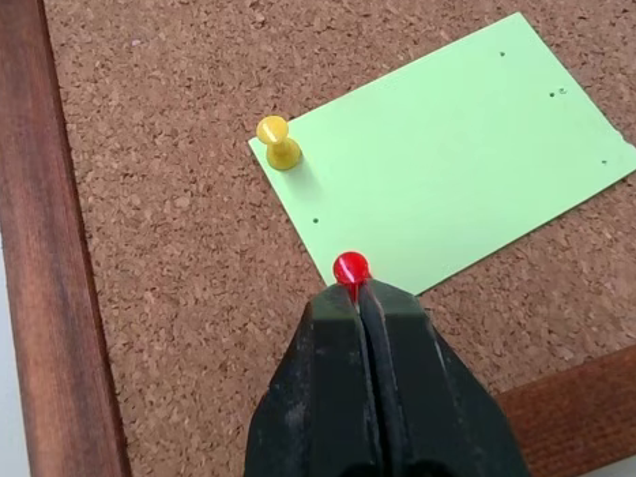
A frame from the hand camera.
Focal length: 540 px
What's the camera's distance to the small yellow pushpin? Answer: 11.8 cm
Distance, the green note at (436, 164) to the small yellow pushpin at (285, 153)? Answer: 3.5 cm
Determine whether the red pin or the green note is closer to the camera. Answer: the red pin
